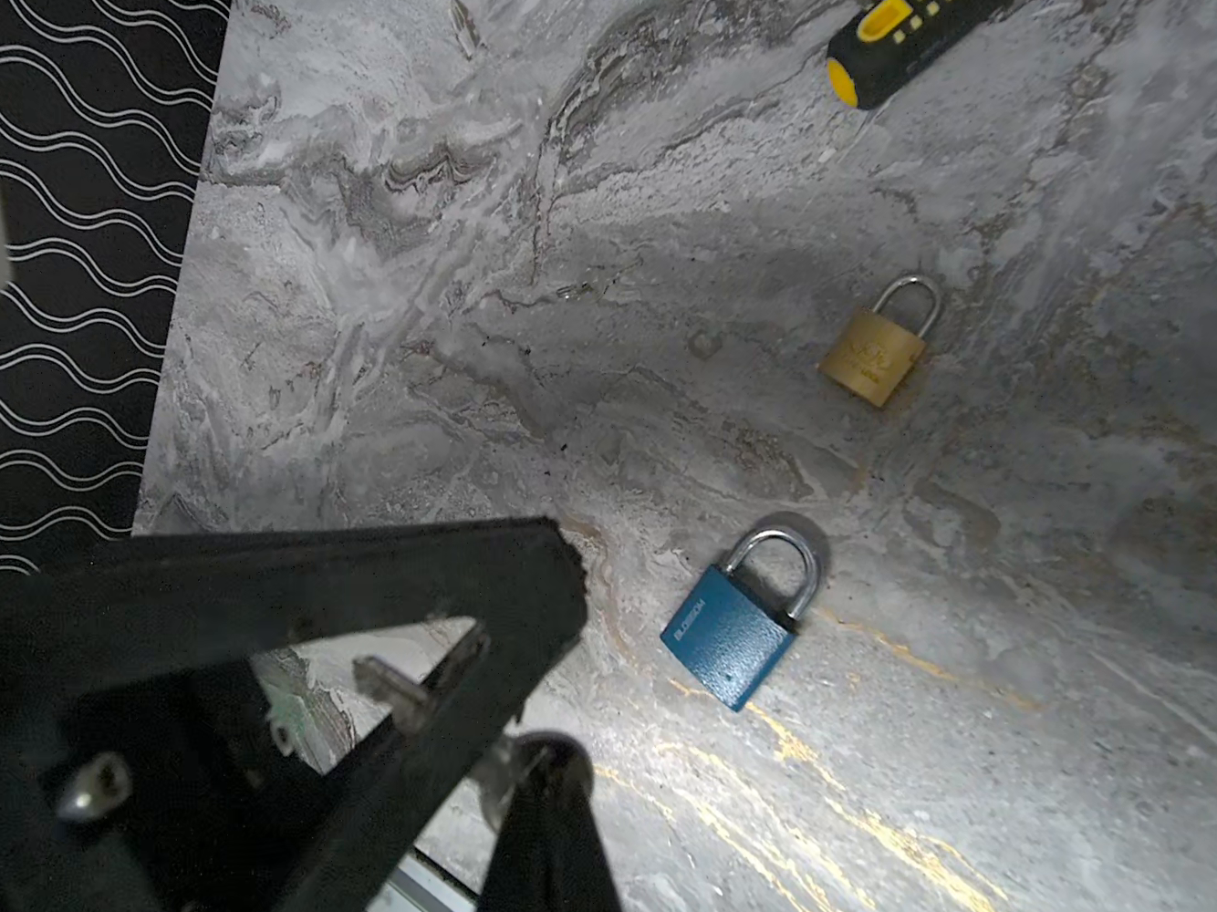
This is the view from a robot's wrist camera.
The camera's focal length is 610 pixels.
At what distance from the camera does the blue padlock appear? Answer in centimetres. Tell me briefly.
Somewhere near 22.0 cm.
Give the true size of the brass lock along its longest axis. Answer in centimetres. Tell me briefly.
Best guess, 4.5 cm.
Range to the brass lock? Answer in centimetres. Tell me briefly.
Approximately 20.6 cm.
